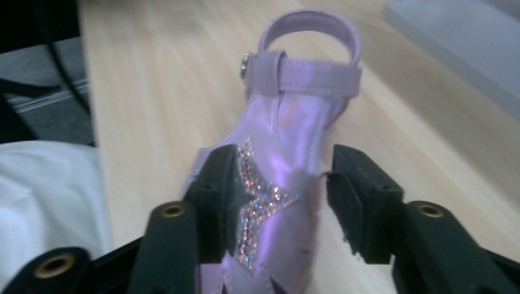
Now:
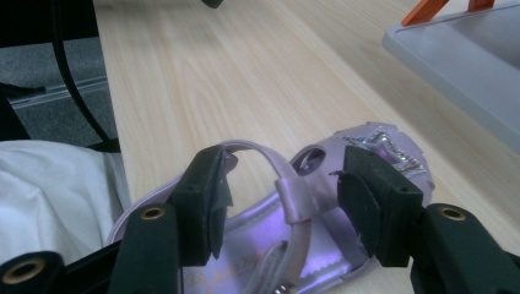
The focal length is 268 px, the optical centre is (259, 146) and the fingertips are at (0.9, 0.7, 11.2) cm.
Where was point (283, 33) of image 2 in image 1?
[270, 11]
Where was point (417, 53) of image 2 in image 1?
[422, 23]
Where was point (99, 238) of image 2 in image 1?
[93, 232]
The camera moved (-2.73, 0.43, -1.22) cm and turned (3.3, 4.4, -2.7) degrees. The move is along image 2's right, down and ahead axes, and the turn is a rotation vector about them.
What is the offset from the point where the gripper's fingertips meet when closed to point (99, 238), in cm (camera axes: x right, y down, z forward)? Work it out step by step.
Same point in image 1: (93, 232)
Lens distortion: small
Without the rotation = (93, 232) rotated by (-3.3, -4.4, 2.7) degrees = (55, 246)
Shift in x = 55 − 99 = -44 px
Pixels from centre = 55 − 259 = -204 px
Depth = (focal length × move right − pixels from centre × move ahead) ÷ shift = (268 × (-2.73) − (-204) × (-1.22)) ÷ (-44) = (-731.64 − 248.88) ÷ (-44) = -980.52 ÷ (-44) = 22.3 cm
Right of the camera = (x − centre x) × depth ÷ focal length = (99 − 259) × 22.3 ÷ 268 = -13.3 cm
Down from the camera = (y − centre y) × depth ÷ focal length = (238 − 146) × 22.3 ÷ 268 = 7.7 cm
Offset = (right, down, depth) − fingertips = (-13.3, 7.7, 22.3) − (0.9, 0.7, 11.2) = (-14.2, 7.0, 11.1) cm
Would closing now pinch that exact spot? no
